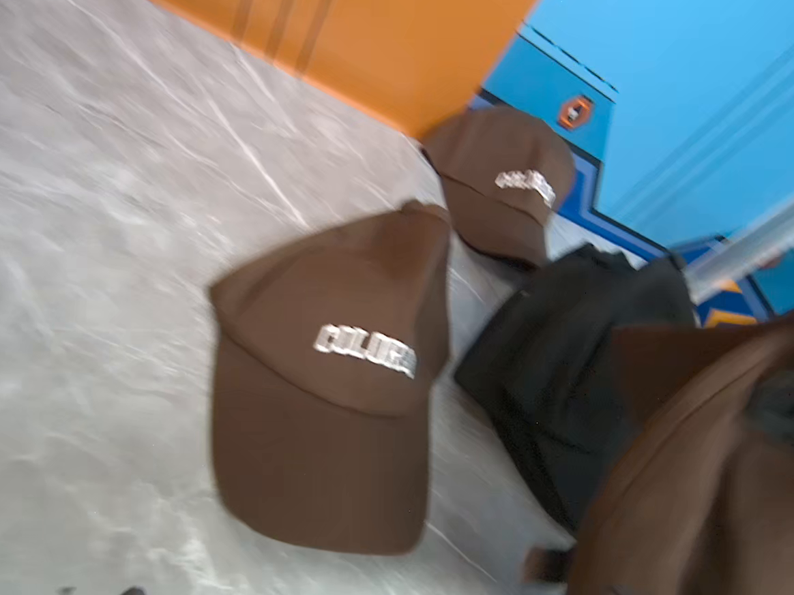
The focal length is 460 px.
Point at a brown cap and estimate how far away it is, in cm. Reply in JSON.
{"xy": [504, 163], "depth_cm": 54.3}
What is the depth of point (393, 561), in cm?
29.3
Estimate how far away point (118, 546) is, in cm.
22.5
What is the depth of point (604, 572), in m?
0.164
